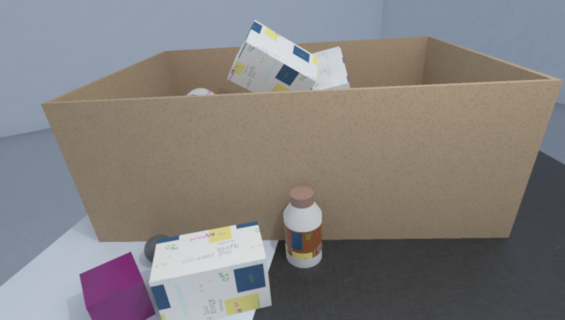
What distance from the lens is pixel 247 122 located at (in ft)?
1.265

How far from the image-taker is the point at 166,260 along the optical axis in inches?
13.47

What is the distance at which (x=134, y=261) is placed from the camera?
0.370m

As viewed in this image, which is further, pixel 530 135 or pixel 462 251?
pixel 462 251

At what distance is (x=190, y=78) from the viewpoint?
2.500ft

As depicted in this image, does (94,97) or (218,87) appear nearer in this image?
(94,97)

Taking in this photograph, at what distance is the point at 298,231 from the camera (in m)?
0.393

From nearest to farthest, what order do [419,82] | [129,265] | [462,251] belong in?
[129,265]
[462,251]
[419,82]

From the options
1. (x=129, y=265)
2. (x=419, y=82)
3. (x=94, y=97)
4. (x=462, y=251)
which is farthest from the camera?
(x=419, y=82)

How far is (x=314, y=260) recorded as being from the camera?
0.418 m

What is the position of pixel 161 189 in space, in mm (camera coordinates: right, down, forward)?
(-166, 41, 438)

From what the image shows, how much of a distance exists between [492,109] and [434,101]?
0.067 m

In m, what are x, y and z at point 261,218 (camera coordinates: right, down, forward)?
(-0.030, 0.083, 0.452)

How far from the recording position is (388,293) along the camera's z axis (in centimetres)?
37.7

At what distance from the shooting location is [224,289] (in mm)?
343

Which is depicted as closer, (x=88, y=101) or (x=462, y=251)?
(x=88, y=101)

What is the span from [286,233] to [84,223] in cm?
35.8

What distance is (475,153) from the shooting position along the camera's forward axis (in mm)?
389

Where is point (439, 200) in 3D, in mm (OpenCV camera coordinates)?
(208, 54, 423)

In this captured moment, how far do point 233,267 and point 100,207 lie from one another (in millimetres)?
249

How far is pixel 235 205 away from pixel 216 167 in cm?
6.3

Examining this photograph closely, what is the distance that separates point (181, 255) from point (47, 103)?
249mm

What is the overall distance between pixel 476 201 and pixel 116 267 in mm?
455
